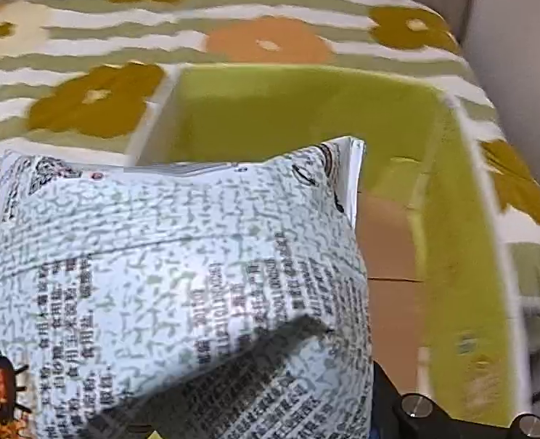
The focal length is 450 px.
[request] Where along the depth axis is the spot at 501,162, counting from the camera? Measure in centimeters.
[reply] approximately 70.2 centimeters
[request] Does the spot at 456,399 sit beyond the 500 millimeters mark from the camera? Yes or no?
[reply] no
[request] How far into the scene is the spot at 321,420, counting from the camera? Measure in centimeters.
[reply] approximately 7.3 centimeters
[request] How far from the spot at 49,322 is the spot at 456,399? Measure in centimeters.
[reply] approximately 27.3 centimeters
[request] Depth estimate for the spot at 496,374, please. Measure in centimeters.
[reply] approximately 21.8 centimeters
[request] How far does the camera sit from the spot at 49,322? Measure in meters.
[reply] approximately 0.067 meters
